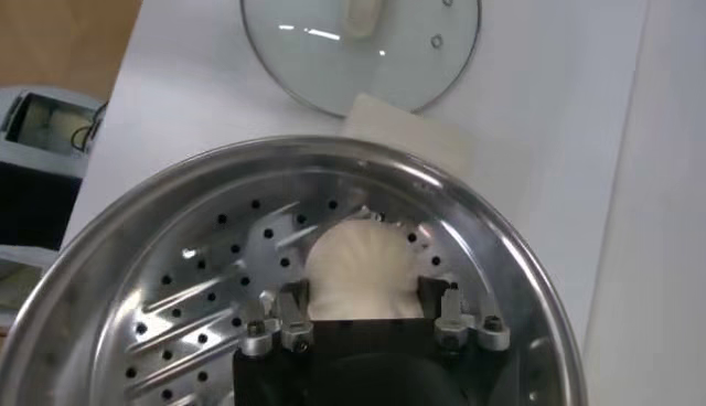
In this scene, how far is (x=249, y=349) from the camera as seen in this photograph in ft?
0.468

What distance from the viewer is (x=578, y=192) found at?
449 millimetres

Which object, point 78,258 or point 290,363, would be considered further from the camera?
point 78,258

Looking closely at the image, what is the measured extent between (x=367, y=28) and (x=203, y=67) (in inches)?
7.53

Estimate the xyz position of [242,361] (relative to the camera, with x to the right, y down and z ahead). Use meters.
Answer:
(-0.044, 0.059, 0.140)

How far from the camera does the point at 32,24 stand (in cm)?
111.9

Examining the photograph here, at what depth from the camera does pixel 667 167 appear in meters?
0.458

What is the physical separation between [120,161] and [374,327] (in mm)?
362

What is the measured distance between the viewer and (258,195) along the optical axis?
10.45 inches

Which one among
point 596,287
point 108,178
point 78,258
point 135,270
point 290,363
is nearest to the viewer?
point 290,363

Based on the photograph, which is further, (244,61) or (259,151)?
(244,61)

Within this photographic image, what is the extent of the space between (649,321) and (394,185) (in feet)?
1.358

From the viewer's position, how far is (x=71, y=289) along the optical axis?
0.188 meters

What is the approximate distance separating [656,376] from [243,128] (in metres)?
0.578

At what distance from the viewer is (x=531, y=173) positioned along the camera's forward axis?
443 millimetres

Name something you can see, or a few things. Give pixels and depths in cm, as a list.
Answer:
- baozi [363,267]: 22.2 cm

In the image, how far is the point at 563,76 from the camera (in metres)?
0.456

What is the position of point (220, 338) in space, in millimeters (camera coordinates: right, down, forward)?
(-94, 89, 250)
